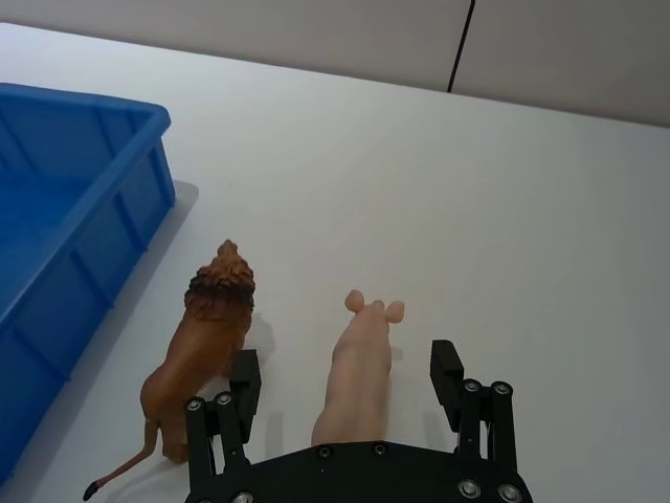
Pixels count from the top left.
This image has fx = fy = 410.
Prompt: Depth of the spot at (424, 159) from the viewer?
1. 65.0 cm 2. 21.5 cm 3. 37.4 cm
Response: 3. 37.4 cm

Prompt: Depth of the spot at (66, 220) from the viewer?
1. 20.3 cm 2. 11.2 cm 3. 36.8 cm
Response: 1. 20.3 cm

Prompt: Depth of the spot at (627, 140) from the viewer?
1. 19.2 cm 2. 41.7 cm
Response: 2. 41.7 cm

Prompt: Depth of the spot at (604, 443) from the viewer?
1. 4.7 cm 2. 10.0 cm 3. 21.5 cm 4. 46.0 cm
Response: 3. 21.5 cm

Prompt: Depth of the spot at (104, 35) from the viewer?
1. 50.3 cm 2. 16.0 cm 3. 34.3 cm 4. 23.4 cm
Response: 1. 50.3 cm

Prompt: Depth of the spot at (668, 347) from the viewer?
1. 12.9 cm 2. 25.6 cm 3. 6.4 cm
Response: 2. 25.6 cm

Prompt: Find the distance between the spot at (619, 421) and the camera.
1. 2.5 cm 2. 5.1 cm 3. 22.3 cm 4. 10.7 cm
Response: 3. 22.3 cm

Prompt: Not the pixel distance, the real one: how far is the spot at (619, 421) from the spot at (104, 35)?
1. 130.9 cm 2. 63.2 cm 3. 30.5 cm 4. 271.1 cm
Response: 2. 63.2 cm

